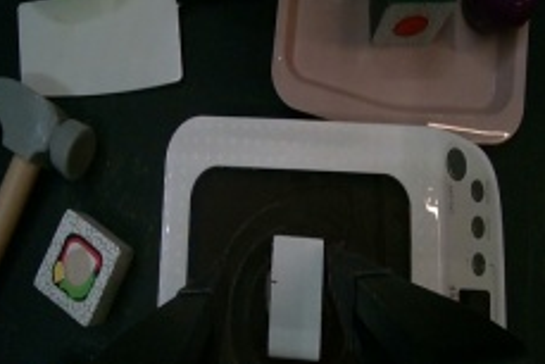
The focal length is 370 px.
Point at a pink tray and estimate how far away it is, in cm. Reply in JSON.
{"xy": [324, 51], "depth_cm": 22.6}
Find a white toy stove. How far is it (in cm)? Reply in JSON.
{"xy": [441, 167], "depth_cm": 18.5}
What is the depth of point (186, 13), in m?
0.232
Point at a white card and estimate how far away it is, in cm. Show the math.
Location: (105, 36)
Edges: (19, 56), (179, 28)
Span in the image = sqrt((179 - 19)^2 + (56 - 28)^2) = 162 px
True span ≈ 10.3 cm
Distance = focal length * true span / span in the image = 370 * 10.3 / 162 = 23.5 cm
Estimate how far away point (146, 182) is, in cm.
22.4
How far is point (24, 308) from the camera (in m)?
0.220
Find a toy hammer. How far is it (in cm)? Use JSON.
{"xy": [27, 132], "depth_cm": 20.5}
